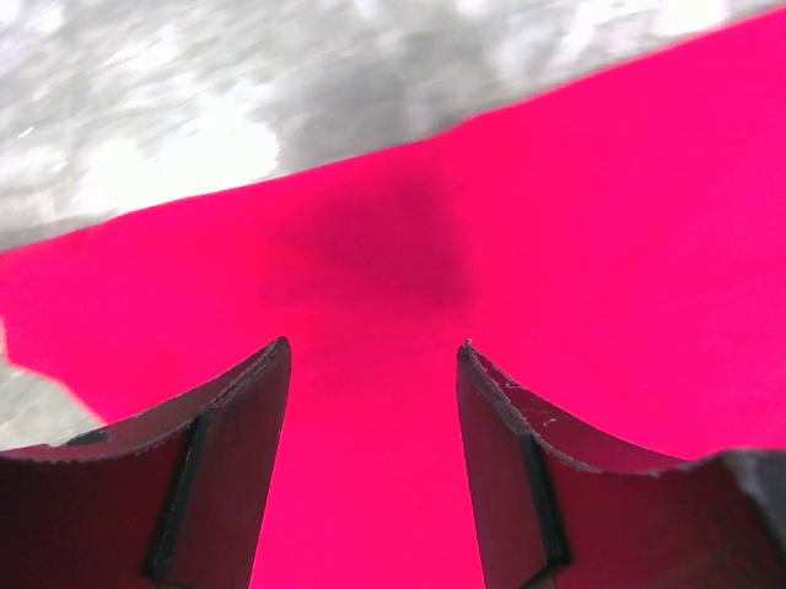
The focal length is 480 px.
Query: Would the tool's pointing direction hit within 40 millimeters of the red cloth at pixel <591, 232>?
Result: No.
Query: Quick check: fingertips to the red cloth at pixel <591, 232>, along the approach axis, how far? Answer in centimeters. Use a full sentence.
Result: Along the gripper's pointing direction, the red cloth at pixel <591, 232> lies ahead of the fingertips by 6.7 centimeters.
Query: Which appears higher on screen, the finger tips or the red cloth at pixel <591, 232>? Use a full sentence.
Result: In the shot, the red cloth at pixel <591, 232> appears higher than the finger tips.
